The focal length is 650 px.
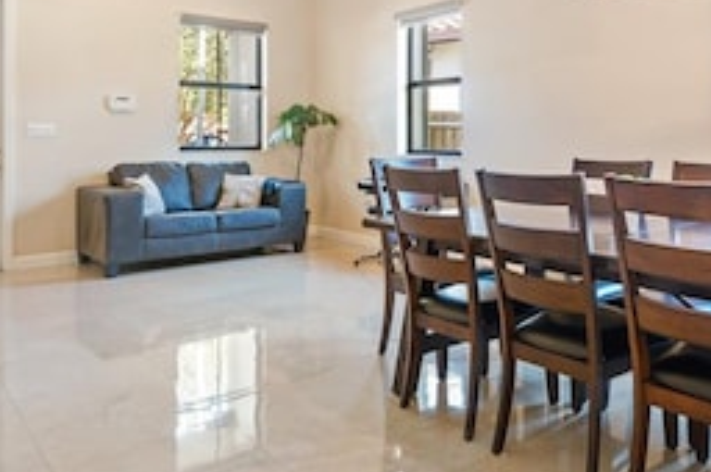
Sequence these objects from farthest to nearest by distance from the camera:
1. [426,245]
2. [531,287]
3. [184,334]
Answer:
[184,334], [426,245], [531,287]

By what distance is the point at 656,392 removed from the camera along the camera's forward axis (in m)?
1.74

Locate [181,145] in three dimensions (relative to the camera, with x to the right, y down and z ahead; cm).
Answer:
(-157, -92, 666)

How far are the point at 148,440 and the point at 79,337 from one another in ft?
5.07

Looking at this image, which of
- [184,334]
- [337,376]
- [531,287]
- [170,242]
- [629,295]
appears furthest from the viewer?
[170,242]

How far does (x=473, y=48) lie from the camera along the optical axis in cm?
512

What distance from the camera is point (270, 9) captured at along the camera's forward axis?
6.87 m

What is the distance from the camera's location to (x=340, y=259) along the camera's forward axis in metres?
6.02

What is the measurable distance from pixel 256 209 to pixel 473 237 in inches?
162

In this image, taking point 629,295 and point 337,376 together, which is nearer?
point 629,295

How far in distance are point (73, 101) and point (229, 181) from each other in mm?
1431

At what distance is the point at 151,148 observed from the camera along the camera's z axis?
646 cm

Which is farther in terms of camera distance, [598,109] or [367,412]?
[598,109]

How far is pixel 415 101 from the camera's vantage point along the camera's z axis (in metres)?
6.11

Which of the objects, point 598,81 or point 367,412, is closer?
point 367,412

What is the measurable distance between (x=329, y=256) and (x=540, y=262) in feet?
13.8

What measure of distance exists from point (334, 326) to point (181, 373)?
0.93m

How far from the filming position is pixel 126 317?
170 inches

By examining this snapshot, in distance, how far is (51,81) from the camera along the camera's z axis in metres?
5.94

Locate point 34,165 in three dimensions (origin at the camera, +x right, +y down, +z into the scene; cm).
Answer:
(-255, -64, 597)

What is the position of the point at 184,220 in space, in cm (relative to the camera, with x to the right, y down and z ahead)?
(-132, -17, 576)

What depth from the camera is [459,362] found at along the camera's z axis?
3232mm

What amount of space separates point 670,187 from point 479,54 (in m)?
3.89
